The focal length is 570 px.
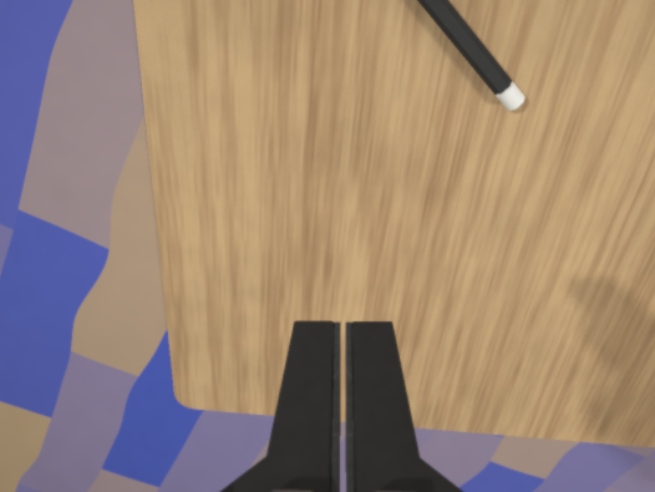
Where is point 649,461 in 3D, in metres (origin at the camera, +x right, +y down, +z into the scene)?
(0.271, 0.182, 0.474)

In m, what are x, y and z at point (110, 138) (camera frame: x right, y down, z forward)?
(-0.127, -0.063, 0.335)

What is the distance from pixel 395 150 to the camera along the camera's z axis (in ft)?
1.085

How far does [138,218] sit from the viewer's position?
0.364 metres

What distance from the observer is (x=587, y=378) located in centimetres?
42.3

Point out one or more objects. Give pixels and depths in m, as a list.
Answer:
- pencil (458,33): 0.285 m

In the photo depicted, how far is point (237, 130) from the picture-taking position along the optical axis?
32.8cm

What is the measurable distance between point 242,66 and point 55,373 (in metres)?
0.291

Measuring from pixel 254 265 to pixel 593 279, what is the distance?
0.224 m

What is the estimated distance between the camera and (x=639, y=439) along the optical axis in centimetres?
45.8

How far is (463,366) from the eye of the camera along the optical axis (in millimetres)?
422

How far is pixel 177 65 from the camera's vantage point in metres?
0.309

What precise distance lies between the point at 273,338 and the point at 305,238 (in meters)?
0.090

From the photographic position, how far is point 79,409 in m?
0.465

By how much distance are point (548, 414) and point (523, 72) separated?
0.902 feet
